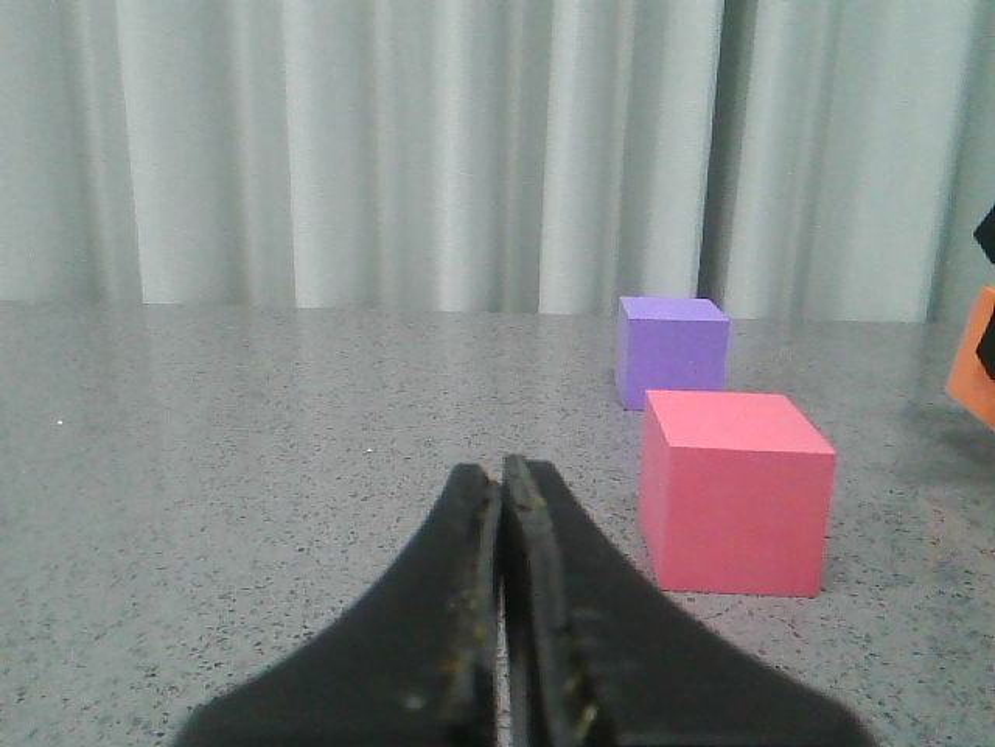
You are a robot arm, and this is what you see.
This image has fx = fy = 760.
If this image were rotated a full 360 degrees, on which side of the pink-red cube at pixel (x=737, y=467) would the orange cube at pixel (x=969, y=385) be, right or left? right
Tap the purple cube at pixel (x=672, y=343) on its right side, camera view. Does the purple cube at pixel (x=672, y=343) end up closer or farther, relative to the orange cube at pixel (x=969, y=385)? farther
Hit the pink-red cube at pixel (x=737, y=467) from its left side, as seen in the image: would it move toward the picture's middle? no
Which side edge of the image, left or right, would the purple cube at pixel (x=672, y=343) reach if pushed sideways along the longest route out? left
